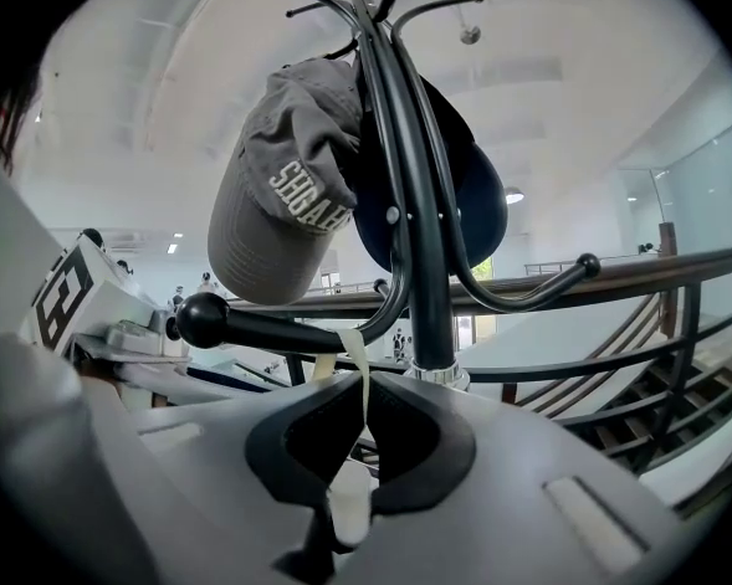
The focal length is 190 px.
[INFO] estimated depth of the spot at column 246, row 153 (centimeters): 10.4
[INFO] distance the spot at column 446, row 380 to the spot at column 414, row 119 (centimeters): 20.1
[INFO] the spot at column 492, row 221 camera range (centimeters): 13.1
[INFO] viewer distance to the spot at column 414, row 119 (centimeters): 10.6
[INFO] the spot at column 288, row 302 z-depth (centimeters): 18.1
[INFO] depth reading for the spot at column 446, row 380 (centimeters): 13.2
